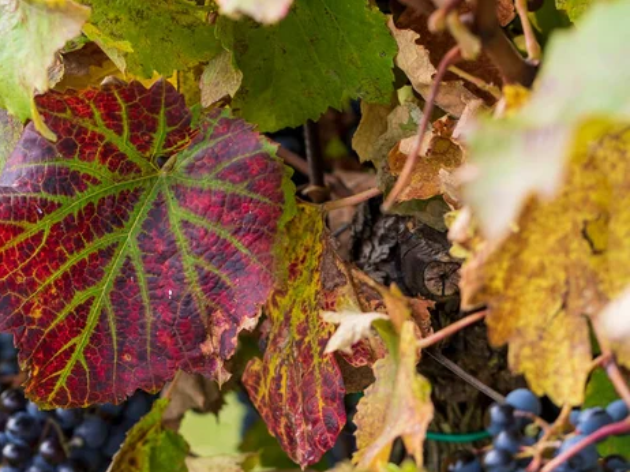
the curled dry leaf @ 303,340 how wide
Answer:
0.04 m
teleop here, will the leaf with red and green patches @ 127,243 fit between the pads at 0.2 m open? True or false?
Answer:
true
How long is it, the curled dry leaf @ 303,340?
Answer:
0.10 m
